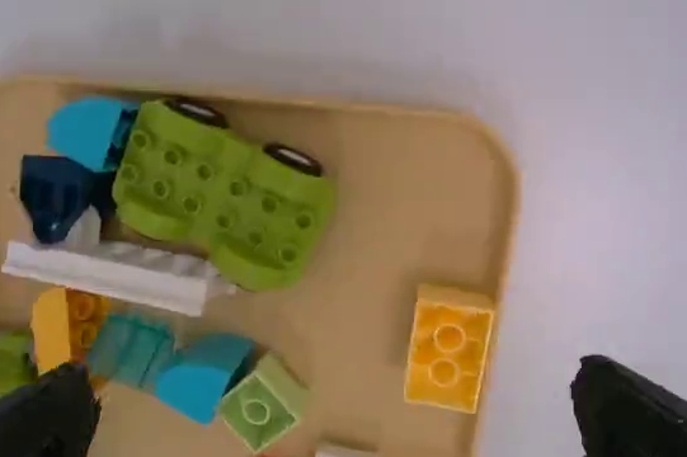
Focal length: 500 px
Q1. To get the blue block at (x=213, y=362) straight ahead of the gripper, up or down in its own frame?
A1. down

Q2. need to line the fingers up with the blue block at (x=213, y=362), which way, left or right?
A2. left

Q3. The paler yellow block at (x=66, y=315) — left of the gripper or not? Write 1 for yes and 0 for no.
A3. 1

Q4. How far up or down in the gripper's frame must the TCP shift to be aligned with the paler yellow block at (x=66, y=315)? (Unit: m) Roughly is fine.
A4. down: 0.08 meters

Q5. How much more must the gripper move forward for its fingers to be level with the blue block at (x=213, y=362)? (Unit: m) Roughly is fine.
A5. 0.11 meters

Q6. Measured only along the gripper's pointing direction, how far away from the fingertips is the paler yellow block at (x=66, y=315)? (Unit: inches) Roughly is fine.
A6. 5 inches

